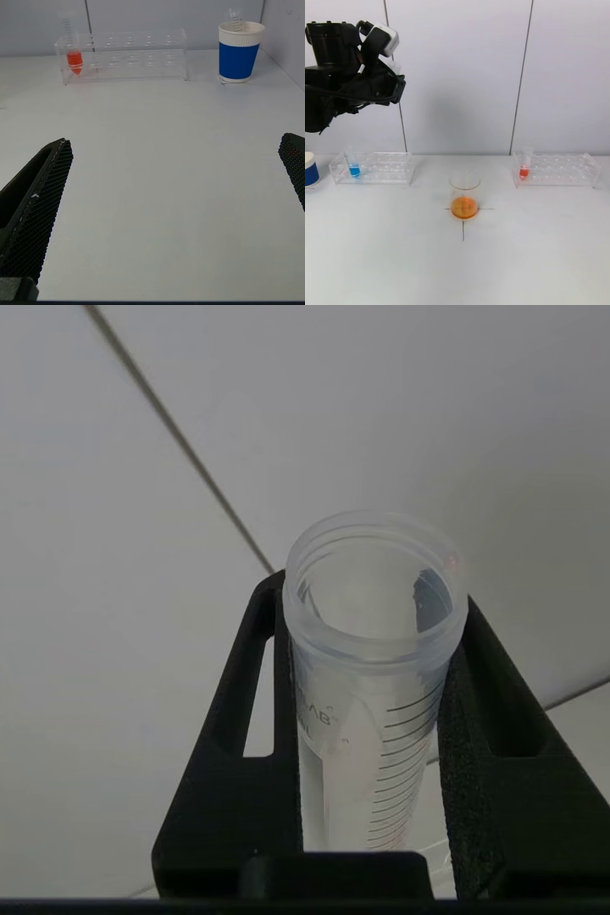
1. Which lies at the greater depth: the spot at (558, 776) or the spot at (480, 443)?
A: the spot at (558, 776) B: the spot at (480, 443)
B
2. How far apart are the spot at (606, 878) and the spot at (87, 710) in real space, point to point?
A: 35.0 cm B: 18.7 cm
A
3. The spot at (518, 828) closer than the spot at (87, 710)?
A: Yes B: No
A
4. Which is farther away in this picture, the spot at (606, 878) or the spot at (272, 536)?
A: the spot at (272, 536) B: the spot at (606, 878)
A
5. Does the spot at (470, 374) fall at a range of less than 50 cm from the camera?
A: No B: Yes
B
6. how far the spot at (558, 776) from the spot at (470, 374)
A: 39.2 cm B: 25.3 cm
B
